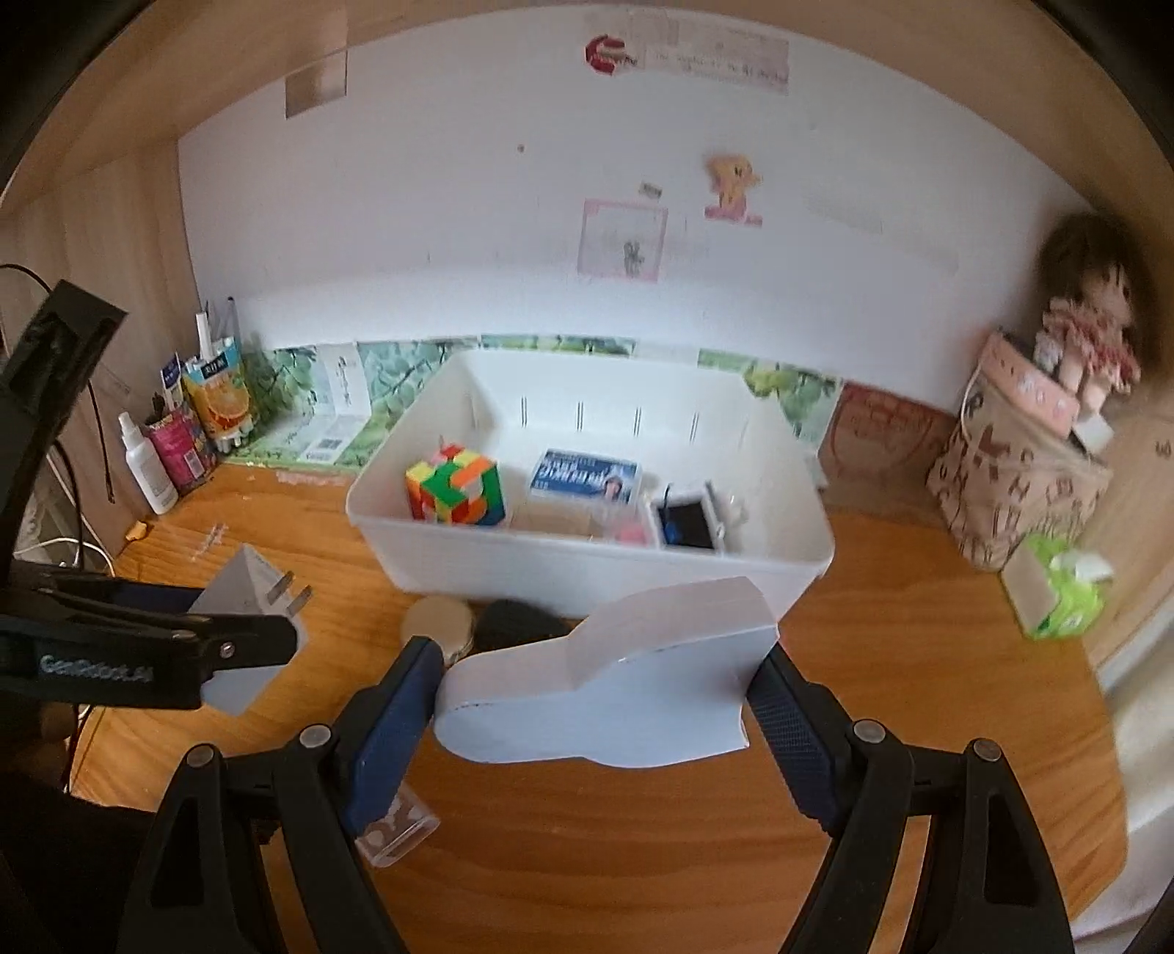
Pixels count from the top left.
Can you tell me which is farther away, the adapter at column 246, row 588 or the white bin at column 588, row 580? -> white bin
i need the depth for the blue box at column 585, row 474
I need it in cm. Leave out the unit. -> 37.3
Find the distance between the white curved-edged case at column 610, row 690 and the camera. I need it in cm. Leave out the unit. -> 9.6
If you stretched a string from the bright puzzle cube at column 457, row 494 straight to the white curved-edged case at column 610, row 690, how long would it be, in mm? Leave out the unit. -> 253
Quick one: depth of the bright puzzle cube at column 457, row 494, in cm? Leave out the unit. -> 31.9
